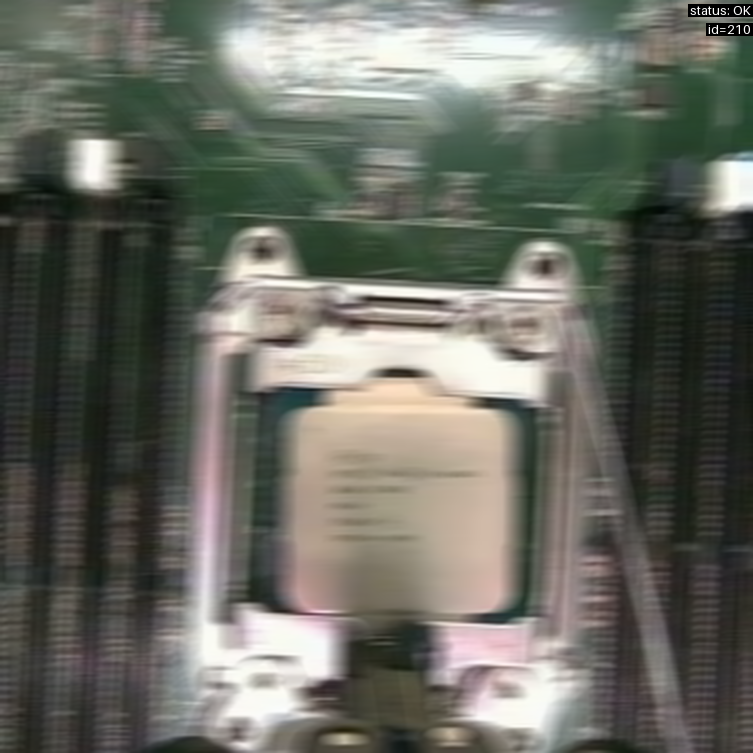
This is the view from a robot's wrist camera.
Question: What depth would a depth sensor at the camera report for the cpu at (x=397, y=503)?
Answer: 6 in

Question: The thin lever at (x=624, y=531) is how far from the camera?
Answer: 7 in

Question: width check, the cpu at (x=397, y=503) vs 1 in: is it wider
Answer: yes

